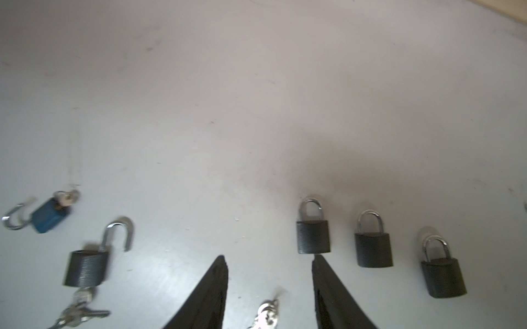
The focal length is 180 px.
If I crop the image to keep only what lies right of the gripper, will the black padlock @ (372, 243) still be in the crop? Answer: yes
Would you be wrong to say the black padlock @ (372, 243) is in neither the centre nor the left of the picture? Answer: no
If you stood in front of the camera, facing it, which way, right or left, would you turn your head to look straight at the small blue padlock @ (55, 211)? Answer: right
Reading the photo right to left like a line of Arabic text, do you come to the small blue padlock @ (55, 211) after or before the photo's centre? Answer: after
